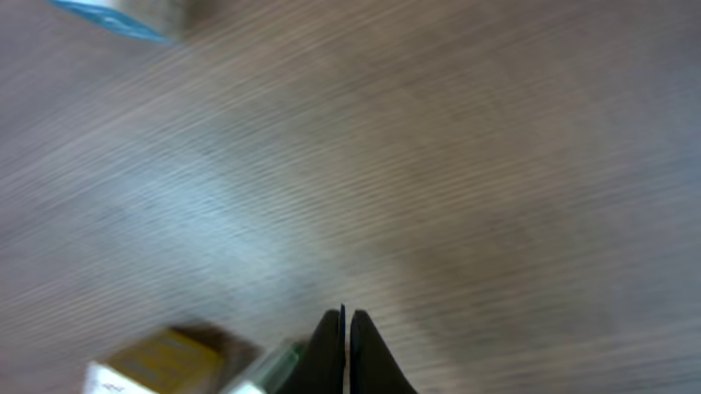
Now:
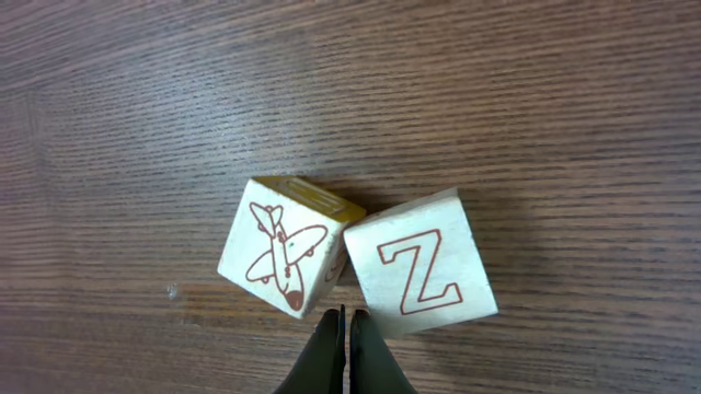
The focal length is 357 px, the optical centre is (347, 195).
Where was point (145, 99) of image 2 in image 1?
[24, 288]
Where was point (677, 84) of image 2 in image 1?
[404, 203]
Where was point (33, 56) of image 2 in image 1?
out of view
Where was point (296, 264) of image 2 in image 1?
out of view
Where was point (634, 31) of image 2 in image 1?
[363, 168]
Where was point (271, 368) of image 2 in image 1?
out of view
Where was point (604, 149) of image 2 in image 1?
[372, 261]
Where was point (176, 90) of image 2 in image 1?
[49, 276]
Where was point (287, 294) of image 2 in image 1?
out of view
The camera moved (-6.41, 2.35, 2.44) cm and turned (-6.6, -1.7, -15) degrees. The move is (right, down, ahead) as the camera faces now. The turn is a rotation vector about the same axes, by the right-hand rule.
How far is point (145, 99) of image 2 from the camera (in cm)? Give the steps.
In image 1: (24, 288)
Lens distortion: small
Without the rotation = (24, 288) rotated by (6.6, 1.7, 15) degrees = (38, 162)
Shift in x = 38 − 145 = -107 px
Pixels from centre = 38 − 347 = -309 px
Depth = (focal length × move right − pixels from centre × move ahead) / shift = (357 × (-6.41) − (-309) × 2.44) / (-107) = (-2288.37 − (-753.96)) / (-107) = -1534.41 / (-107) = 14.3 cm
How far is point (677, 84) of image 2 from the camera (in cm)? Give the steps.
In image 1: (404, 203)
Lens distortion: small
Without the rotation = (404, 203) rotated by (6.6, 1.7, 15) degrees = (416, 178)
Shift in x = 416 − 677 = -261 px
Pixels from centre = 416 − 347 = 69 px
Depth = (focal length × move right − pixels from centre × move ahead) / shift = (357 × (-6.41) − 69 × 2.44) / (-261) = (-2288.37 − 168.36) / (-261) = -2456.73 / (-261) = 9.4 cm
